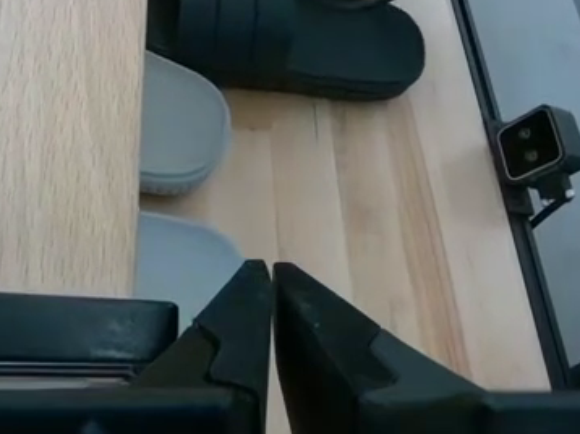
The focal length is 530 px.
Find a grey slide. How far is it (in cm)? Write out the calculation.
Pixel: (188, 131)
Opposite edges: (182, 192), (189, 70)
Size in pixels = sqrt((189 - 182)**2 + (192 - 70)**2) = 122 px
Actual size ~ 7.3 cm
Depth = focal length * actual size / size in pixels = 530 * 7.3 / 122 = 31.7 cm
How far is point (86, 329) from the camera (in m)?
0.089
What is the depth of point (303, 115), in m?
0.356
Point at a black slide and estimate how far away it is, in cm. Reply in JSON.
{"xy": [235, 25], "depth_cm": 31.0}
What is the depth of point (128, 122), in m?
0.143
